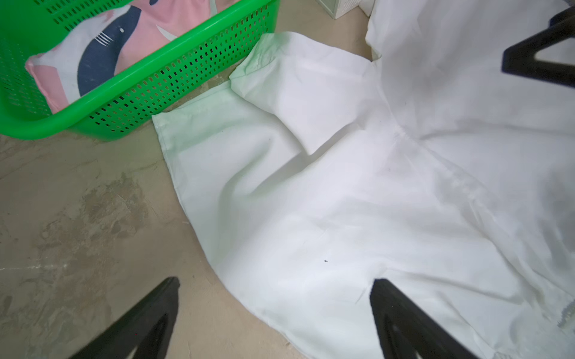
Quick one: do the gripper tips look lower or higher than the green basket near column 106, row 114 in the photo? lower
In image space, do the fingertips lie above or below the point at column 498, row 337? above
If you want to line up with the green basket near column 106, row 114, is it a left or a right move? left
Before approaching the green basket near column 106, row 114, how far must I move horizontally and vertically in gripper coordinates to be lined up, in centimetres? left: 19.0 centimetres, up: 4.4 centimetres
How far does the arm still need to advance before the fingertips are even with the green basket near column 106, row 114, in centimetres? 16.2 centimetres
